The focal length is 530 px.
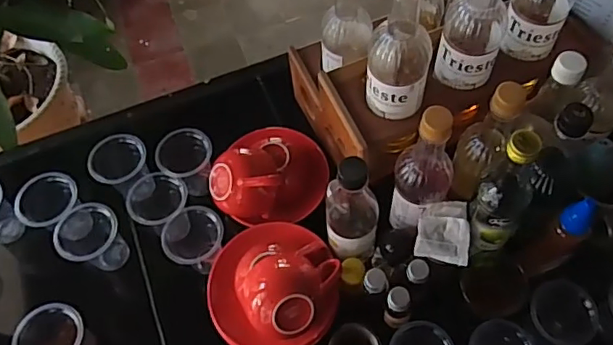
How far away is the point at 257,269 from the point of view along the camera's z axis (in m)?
0.644

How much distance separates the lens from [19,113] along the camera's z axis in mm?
1151

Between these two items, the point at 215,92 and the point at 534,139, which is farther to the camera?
the point at 215,92

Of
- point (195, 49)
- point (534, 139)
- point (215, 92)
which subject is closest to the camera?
point (534, 139)

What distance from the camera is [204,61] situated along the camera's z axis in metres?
1.928

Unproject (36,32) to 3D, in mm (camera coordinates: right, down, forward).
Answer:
(-401, -211, 817)

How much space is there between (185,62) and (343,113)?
1.462 m

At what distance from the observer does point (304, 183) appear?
29.92 inches

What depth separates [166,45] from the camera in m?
1.991

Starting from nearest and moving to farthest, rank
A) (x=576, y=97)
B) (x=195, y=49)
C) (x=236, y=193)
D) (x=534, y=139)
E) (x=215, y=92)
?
(x=534, y=139) → (x=576, y=97) → (x=236, y=193) → (x=215, y=92) → (x=195, y=49)

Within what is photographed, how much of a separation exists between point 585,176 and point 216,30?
1.644m

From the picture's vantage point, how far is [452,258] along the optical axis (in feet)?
1.952

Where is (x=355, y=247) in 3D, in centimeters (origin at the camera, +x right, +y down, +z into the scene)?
(6.2, 9.1, 65.7)

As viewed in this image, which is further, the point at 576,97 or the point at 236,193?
the point at 236,193

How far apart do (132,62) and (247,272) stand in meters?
1.538

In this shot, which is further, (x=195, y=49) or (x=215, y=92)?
(x=195, y=49)

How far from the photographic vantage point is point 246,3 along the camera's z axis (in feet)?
6.723

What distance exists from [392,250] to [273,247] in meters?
0.150

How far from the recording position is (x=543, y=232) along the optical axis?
23.44 inches

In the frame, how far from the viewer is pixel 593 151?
0.583 meters

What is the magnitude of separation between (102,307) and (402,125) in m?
0.535

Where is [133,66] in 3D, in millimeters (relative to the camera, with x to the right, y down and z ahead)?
(-623, -388, 1970)

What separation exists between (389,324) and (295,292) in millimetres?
134
